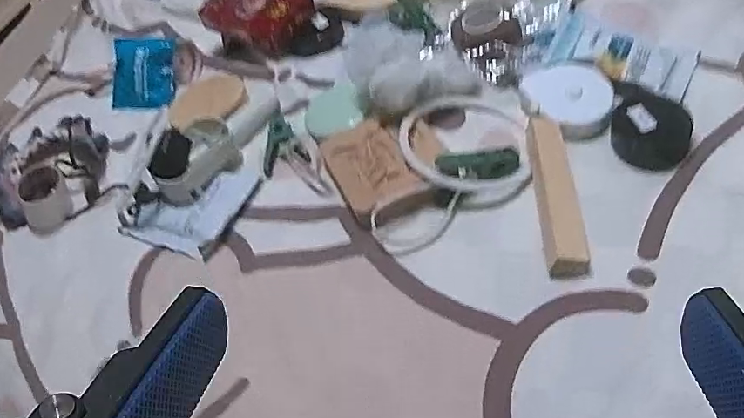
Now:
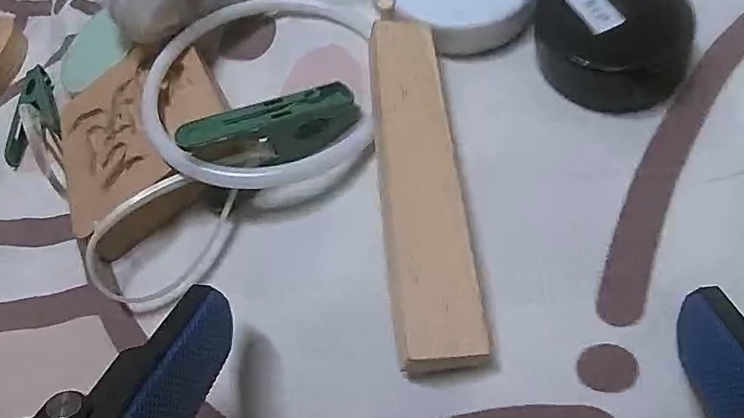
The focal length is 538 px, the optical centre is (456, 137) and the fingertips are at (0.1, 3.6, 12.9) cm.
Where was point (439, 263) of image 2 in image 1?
[569, 223]
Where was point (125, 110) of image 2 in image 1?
[378, 148]
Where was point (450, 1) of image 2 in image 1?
[569, 110]
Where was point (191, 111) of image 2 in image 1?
[431, 152]
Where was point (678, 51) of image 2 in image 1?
[683, 142]
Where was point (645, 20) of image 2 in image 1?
[667, 126]
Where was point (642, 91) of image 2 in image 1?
[664, 160]
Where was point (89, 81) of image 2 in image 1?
[334, 130]
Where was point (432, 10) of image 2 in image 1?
[559, 114]
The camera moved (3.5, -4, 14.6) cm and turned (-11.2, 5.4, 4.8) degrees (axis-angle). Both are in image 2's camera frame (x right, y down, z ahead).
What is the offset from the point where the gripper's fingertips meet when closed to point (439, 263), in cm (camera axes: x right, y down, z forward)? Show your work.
Same point in image 1: (569, 223)
Lens distortion: small
With the camera's turn undone = (569, 223) rotated by (11.2, -5.4, -4.8) degrees = (518, 109)
Disparity in y = 109 - 263 = -154 px
Pixels from centre = 109 - 137 = -28 px
Depth = (focal length · move down - pixels from centre · move ahead) / disparity = (538 · (-4) - (-28) · 14.6) / (-154) = (-2152 - (-408.8)) / (-154) = -1743.2 / (-154) = 11.3 cm
Right of the camera = (x - centre x) · depth / focal length = (439 - 456) · 11.3 / 538 = -0.4 cm
Down from the camera = (y - centre y) · depth / focal length = (263 - 137) · 11.3 / 538 = 2.6 cm
From the fingertips = (right, down, depth) - fingertips = (-0.4, 2.6, 11.3) - (0.1, 3.6, 12.9) = (-0.5, -1.0, -1.6) cm
Between the fingers? maybe
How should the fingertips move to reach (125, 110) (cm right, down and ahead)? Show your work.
Same point in image 1: (378, 148)
Lens distortion: too large to triangulate
Depth by eye ≈ 15.6 cm
Right of the camera ≈ -11.1 cm
Down from the camera ≈ -0.9 cm
From the fingertips = (right, down, depth) - fingertips = (-11.1, -0.9, 15.6) - (0.1, 3.6, 12.9) = (-11.2, -4.5, 2.7) cm
Between the fingers? no
